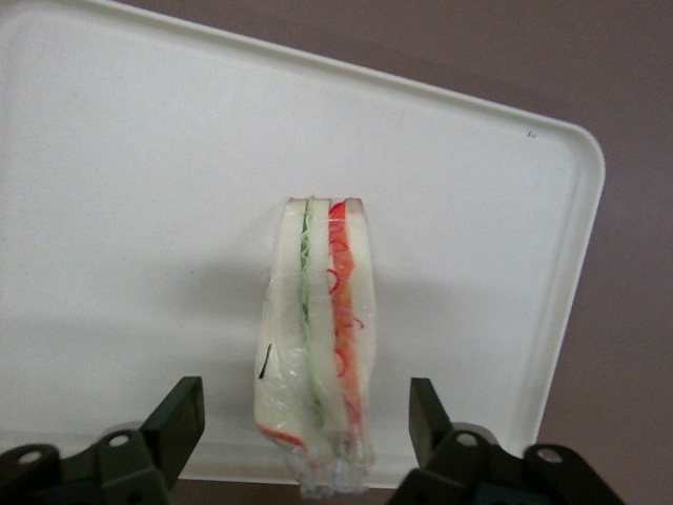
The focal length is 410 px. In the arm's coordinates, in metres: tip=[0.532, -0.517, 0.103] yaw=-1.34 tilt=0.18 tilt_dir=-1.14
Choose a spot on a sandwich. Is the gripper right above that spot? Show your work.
Sandwich: at (319, 359)
Where the gripper would land: (300, 355)
Error right in the image ≈ 0.009 m
Error up in the image ≈ -0.002 m
Image right, in the arm's axes = (cos(yaw), sin(yaw)) = (cos(-1.34), sin(-1.34)) = (0.229, -0.973)
Image up, in the arm's axes = (-sin(yaw), cos(yaw)) = (0.973, 0.229)
Move = error right × image right + error up × image up = 0.009 × (0.229, -0.973) + (-0.002) × (0.973, 0.229) = (0.000, -0.009) m
New position = tip + move = (0.532, -0.517) + (0.000, -0.009) = (0.532, -0.526) m
Length of the move = √(0.000² + (-0.009)²) = 0.009 m
Lined up (within 0.02 m)? 0.009 < 0.02, so yes
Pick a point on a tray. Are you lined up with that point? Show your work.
Tray: at (126, 210)
Where the gripper would land: (300, 355)
Error right in the image ≈ -0.093 m
Error up in the image ≈ 0.070 m
Image right, in the arm's axes = (cos(yaw), sin(yaw)) = (cos(-1.34), sin(-1.34)) = (0.229, -0.973)
Image up, in the arm's axes = (-sin(yaw), cos(yaw)) = (0.973, 0.229)
Move = error right × image right + error up × image up = -0.093 × (0.229, -0.973) + 0.070 × (0.973, 0.229) = (0.047, 0.107) m
New position = tip + move = (0.532, -0.517) + (0.047, 0.107) = (0.579, -0.410) m
Length of the move = √(0.047² + 0.107²) = 0.117 m
Lined up (within 0.02 m)? 0.117 ≥ 0.02, so no
